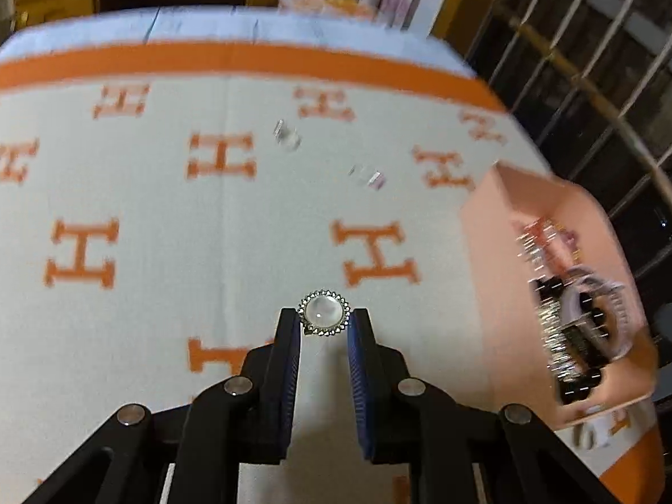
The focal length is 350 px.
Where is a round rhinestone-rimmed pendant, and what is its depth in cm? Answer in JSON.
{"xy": [324, 312], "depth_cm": 13.2}
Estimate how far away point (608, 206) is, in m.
0.464
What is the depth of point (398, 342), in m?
0.179
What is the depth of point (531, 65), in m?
0.613
